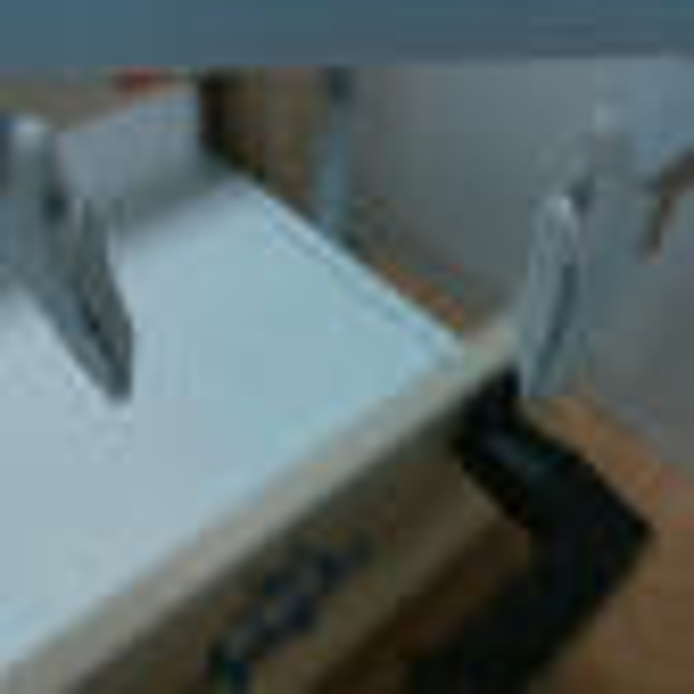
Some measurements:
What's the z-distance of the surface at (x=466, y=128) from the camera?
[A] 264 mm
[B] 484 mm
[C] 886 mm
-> B
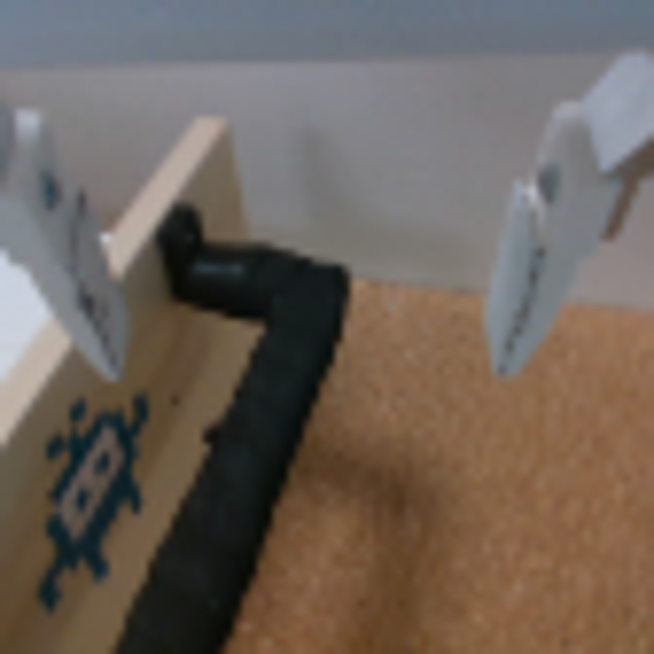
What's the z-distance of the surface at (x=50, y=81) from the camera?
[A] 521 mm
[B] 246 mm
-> A
